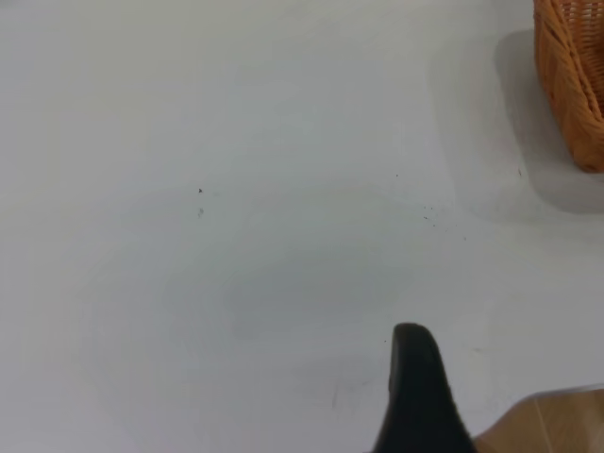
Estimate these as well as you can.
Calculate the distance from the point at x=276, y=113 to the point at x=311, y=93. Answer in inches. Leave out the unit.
1.5
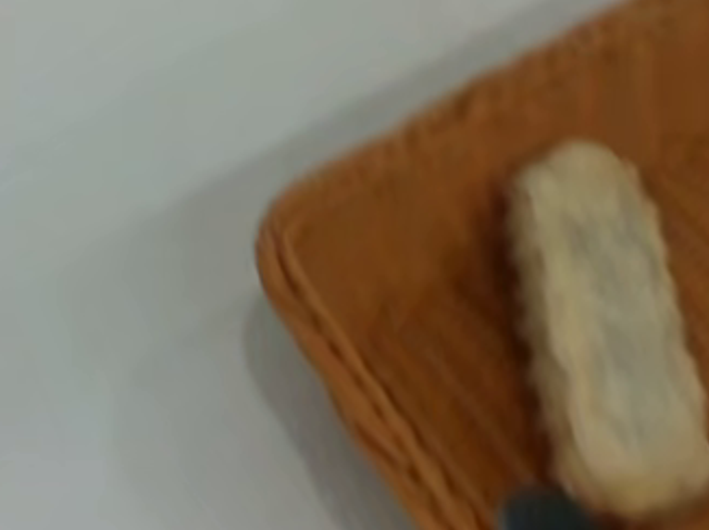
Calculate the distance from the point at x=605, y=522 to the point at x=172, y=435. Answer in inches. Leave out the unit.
6.7
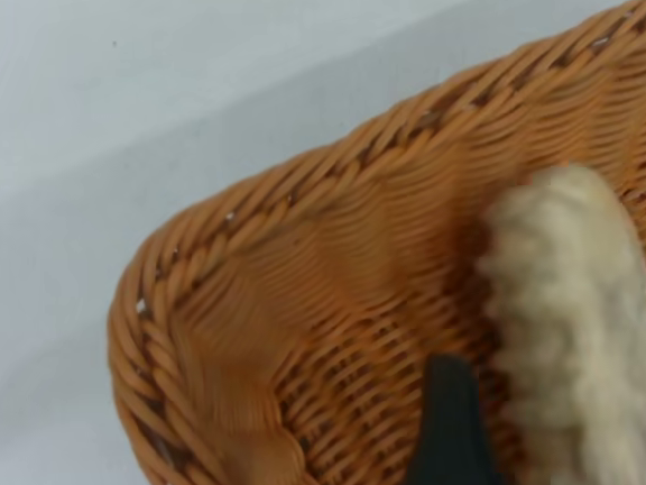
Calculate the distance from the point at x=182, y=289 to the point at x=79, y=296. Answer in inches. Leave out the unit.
4.5
